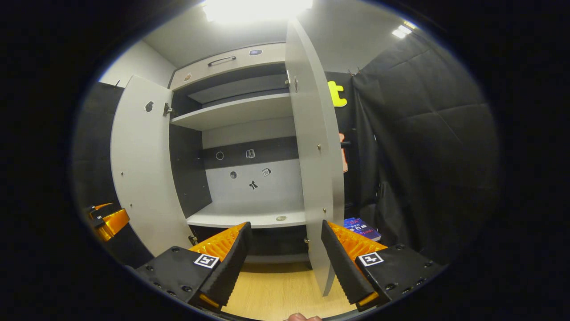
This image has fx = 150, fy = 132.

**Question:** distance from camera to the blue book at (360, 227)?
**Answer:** ~60.1 centimeters

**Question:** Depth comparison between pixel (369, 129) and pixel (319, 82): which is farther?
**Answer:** Pixel (369, 129)

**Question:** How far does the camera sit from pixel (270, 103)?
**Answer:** ~42.3 centimeters

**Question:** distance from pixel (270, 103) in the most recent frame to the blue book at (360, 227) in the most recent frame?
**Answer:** ~76.0 centimeters

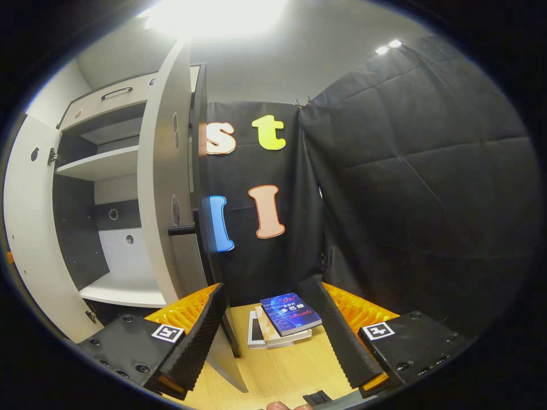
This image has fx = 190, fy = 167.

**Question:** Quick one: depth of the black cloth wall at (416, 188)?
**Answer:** ~46.1 centimeters

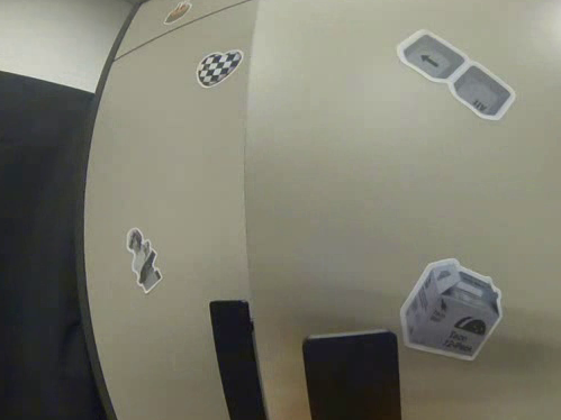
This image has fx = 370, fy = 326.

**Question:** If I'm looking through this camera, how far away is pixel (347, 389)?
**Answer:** ~10.5 centimeters

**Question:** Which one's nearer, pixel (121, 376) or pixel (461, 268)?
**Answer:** Pixel (461, 268)

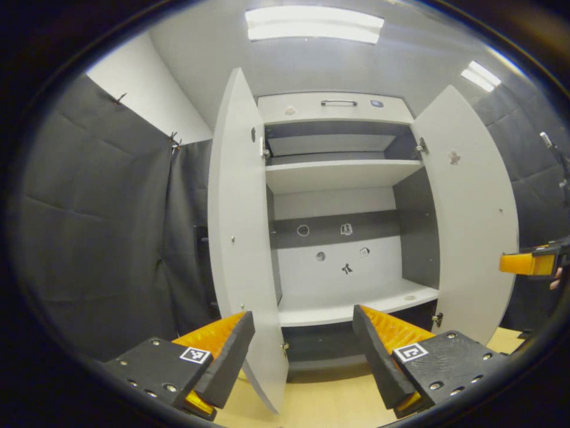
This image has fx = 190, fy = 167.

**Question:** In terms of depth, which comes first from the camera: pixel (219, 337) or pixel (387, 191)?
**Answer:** Pixel (219, 337)

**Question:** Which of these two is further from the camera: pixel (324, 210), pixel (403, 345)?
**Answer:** Pixel (324, 210)

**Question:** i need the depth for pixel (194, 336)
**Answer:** ~9.3 centimeters

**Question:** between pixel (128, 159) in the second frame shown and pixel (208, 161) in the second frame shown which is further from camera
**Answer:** Pixel (208, 161) in the second frame shown

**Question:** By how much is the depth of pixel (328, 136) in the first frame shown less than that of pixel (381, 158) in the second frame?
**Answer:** 43.2 centimeters

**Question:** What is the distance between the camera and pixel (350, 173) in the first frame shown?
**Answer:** ~98.0 centimeters

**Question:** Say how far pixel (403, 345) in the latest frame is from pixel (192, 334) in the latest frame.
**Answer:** ~13.7 centimeters

